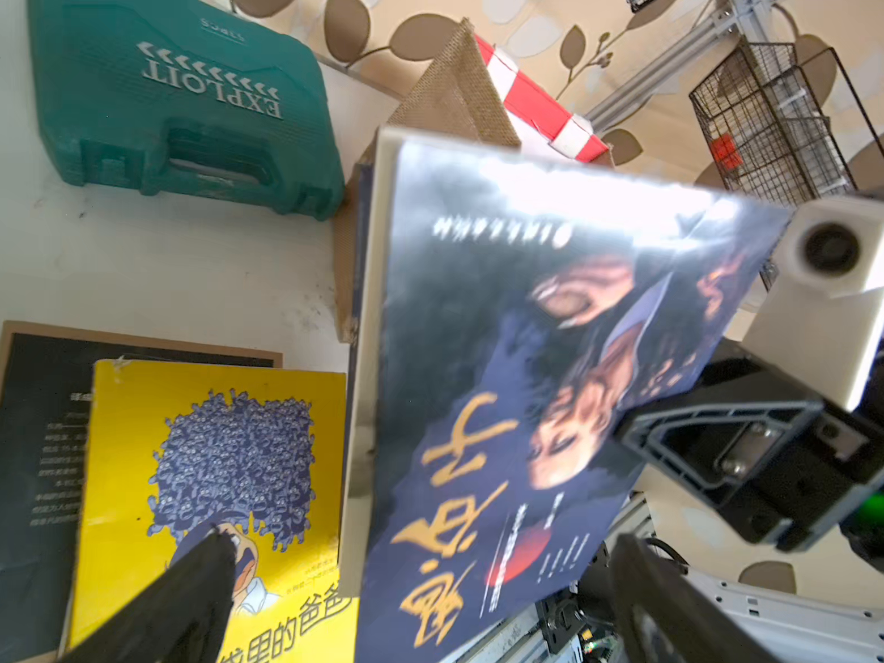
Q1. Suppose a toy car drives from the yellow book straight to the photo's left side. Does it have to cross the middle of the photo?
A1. no

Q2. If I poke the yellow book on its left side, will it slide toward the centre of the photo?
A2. yes

